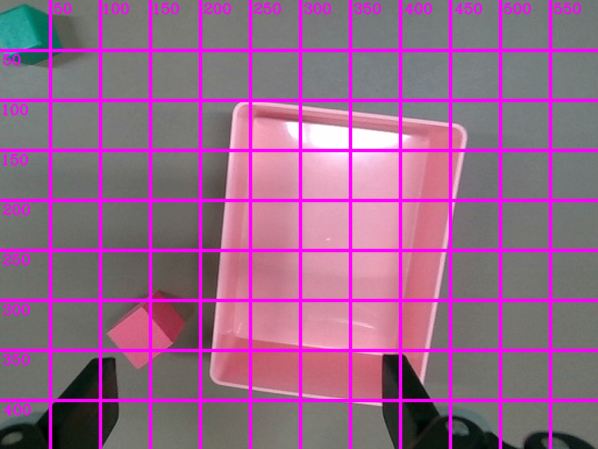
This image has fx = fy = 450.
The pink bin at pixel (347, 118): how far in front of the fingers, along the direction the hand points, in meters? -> 0.346
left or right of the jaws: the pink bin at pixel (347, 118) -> right
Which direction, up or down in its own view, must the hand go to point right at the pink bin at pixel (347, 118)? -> up
